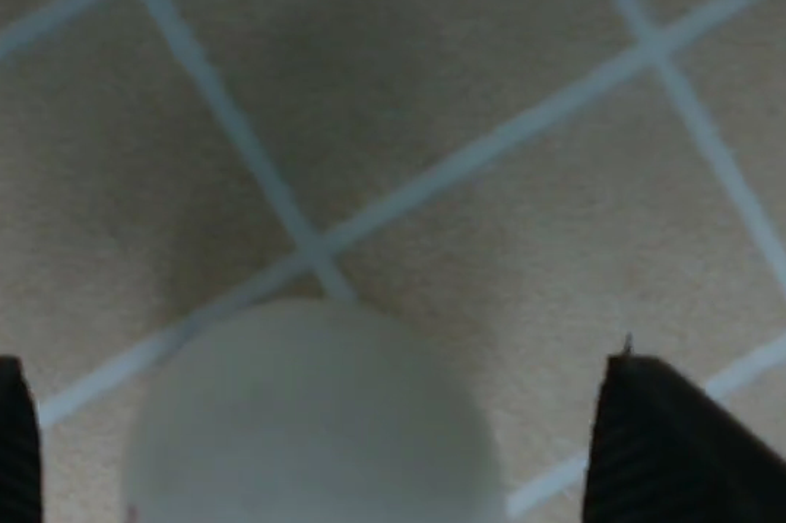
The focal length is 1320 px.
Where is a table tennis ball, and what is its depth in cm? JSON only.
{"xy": [314, 500], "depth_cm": 12.1}
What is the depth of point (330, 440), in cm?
12.2
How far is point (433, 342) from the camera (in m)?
0.16
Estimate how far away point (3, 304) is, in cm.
15.5
